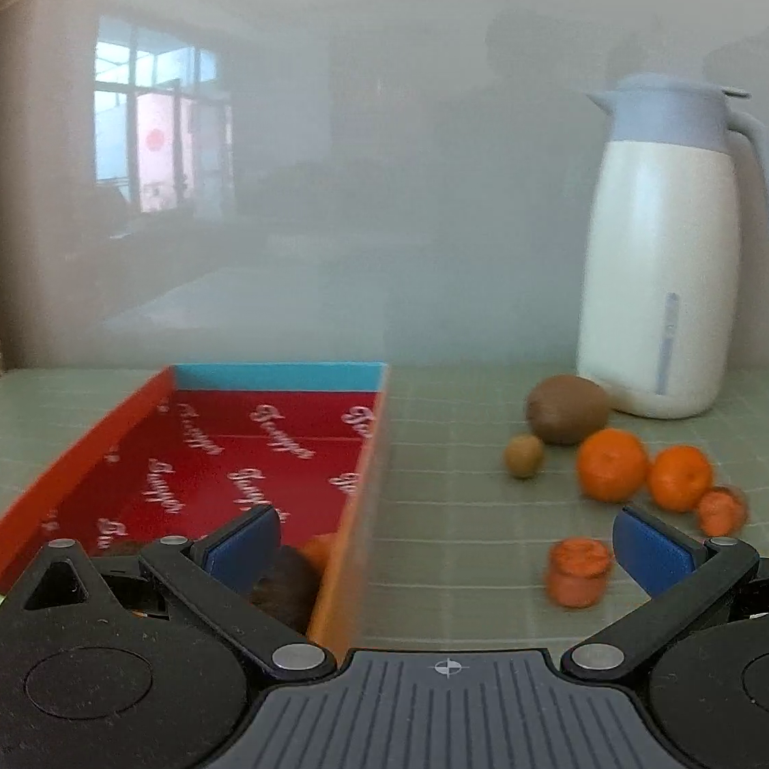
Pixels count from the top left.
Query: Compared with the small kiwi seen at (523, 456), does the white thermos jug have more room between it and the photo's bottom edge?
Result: Yes.
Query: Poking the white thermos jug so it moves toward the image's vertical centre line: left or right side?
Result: Right.
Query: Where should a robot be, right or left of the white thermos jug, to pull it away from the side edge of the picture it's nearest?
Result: Left.
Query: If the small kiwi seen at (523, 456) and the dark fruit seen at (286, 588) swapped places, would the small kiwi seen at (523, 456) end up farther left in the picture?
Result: Yes.
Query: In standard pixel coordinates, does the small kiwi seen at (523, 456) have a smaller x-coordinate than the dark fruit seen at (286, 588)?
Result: No.
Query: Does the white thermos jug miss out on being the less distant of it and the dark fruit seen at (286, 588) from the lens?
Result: Yes.
